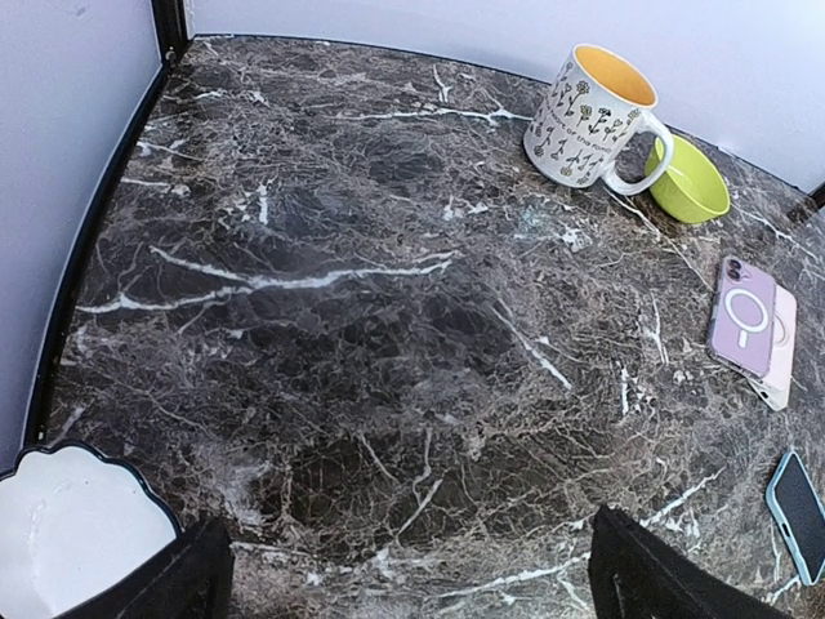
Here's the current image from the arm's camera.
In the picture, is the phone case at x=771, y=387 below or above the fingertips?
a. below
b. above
b. above
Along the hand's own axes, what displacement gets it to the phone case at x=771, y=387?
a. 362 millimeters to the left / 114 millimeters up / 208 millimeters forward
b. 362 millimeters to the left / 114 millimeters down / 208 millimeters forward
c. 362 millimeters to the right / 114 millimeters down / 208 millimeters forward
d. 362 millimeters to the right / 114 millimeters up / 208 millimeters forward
c. 362 millimeters to the right / 114 millimeters down / 208 millimeters forward
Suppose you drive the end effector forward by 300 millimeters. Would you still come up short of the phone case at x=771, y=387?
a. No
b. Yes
a. No
